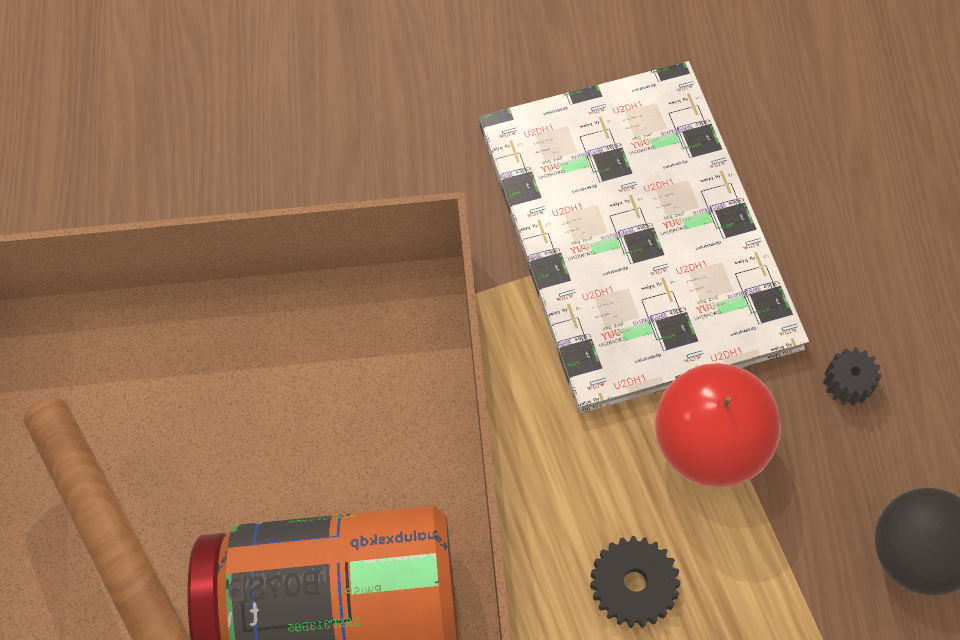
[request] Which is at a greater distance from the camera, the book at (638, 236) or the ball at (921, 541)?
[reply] the book
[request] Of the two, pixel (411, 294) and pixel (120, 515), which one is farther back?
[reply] pixel (411, 294)
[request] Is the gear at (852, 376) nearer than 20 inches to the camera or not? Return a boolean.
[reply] false
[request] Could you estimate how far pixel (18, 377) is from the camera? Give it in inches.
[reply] roughly 31.2 inches
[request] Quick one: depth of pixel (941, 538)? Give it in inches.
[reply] roughly 27.1 inches
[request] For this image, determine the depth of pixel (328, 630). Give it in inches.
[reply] roughly 25.6 inches
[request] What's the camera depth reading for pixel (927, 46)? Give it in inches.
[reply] roughly 34.6 inches
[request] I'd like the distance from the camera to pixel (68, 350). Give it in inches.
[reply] roughly 31.4 inches
